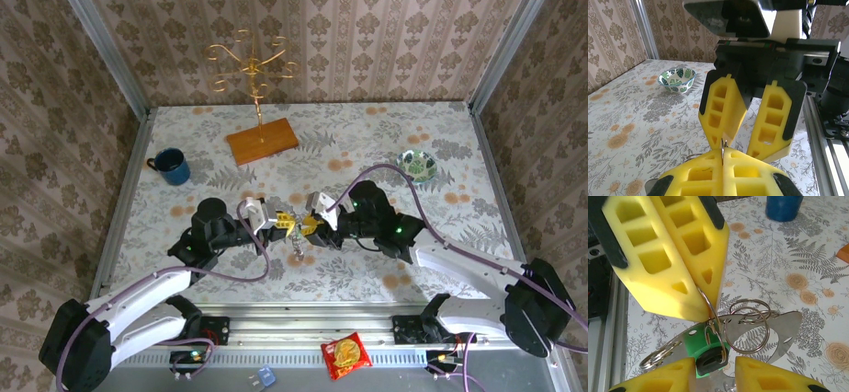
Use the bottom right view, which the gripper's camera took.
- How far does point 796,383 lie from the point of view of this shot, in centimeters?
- 6.5 centimeters
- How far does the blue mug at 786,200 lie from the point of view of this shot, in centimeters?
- 43.4 centimeters
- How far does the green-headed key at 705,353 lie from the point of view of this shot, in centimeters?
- 9.5 centimeters
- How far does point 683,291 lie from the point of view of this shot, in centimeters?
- 7.4 centimeters
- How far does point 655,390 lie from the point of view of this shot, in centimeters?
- 7.0 centimeters
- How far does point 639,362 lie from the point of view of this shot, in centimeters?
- 27.5 centimeters
